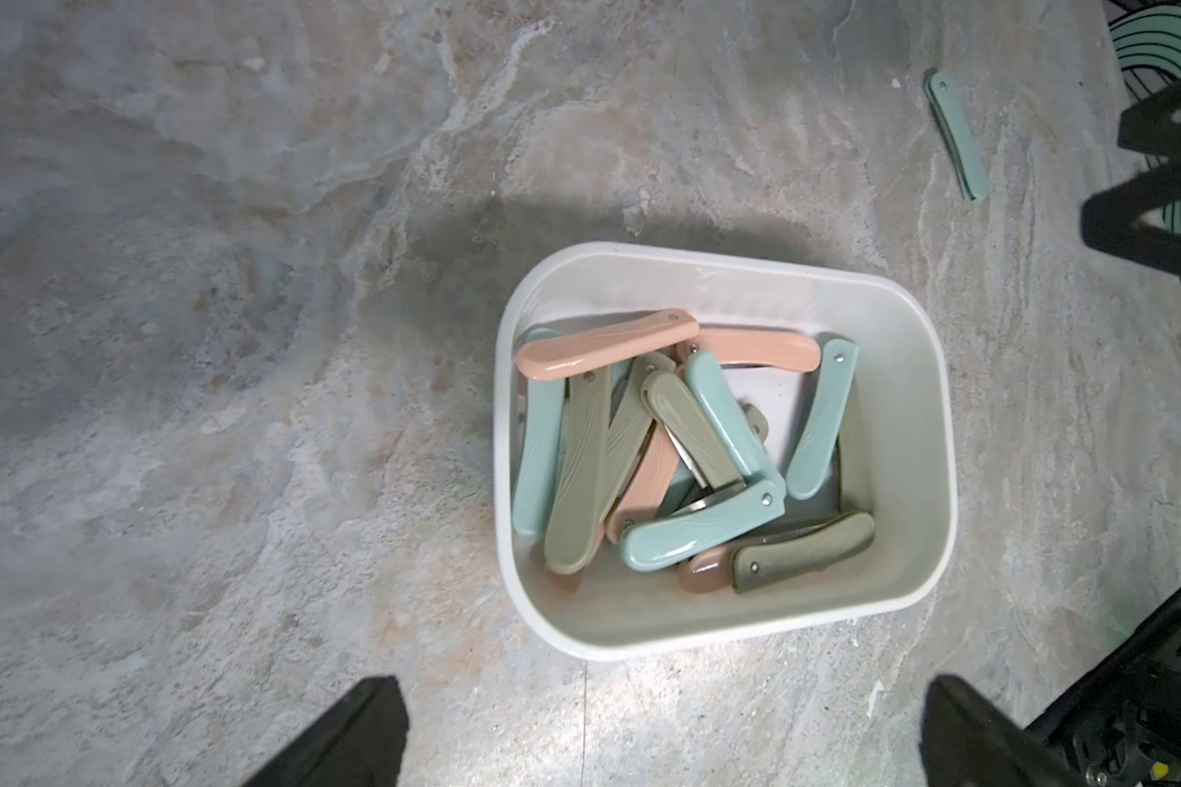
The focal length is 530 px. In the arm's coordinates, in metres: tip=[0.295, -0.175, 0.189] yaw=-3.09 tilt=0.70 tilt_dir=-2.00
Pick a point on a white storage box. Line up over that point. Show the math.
White storage box: pixel (599, 283)
Spot straight below the gripper: (529, 567)
Offset right in the picture ≈ 0.028 m
Offset up in the picture ≈ 0.125 m
Picture right, in the arm's axes = (cos(yaw), sin(yaw)) = (cos(-3.09), sin(-3.09)) = (-0.999, -0.052)
Picture up, in the arm's axes = (-sin(yaw), cos(yaw)) = (0.052, -0.999)
Move = offset right × picture right + offset up × picture up = 0.028 × (-0.999, -0.052) + 0.125 × (0.052, -0.999) = (-0.021, -0.126) m
Target = tip + move = (0.295, -0.175) + (-0.021, -0.126) = (0.274, -0.301) m
Length of the move = √((-0.021)² + (-0.126)²) = 0.128 m
Lined up before the move (within 0.02 m)? 0.128 ≥ 0.02, so no
